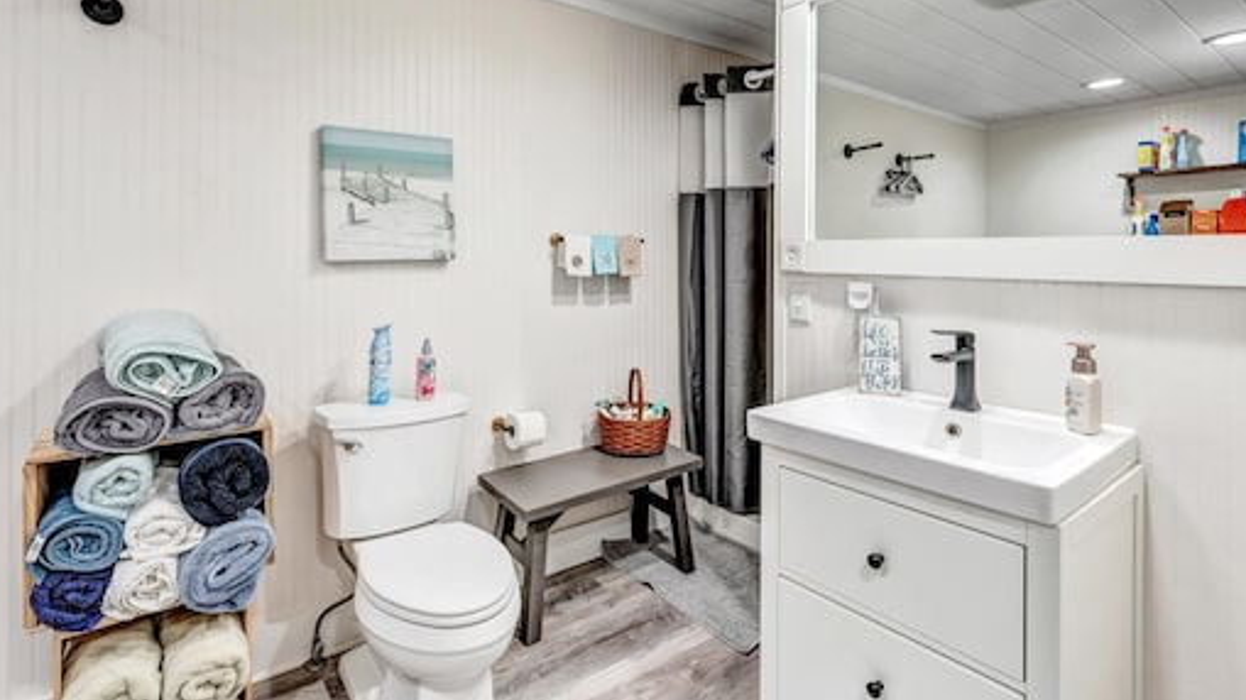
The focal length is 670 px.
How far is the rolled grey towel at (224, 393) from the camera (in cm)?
151.8
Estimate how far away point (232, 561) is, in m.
1.49
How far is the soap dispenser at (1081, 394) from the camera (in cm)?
140.5
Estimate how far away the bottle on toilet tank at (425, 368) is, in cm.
205.3
